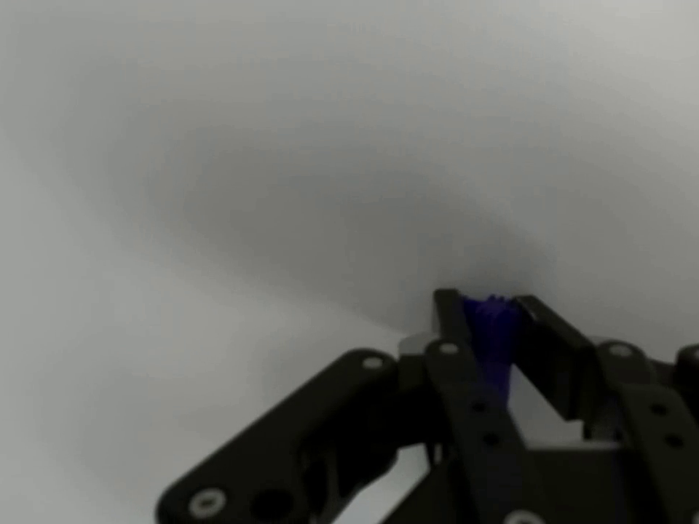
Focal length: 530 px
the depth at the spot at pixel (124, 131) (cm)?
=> 17.1 cm.
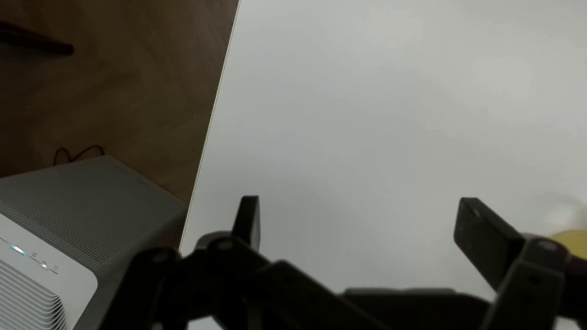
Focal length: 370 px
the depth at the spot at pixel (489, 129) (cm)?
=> 37.6 cm.
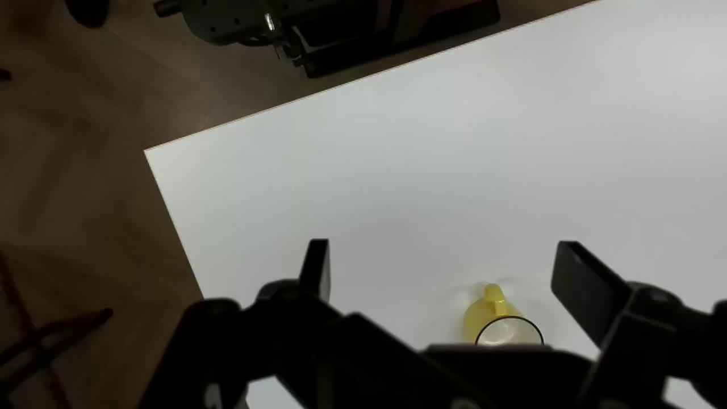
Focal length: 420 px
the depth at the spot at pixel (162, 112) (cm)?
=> 132.4 cm.
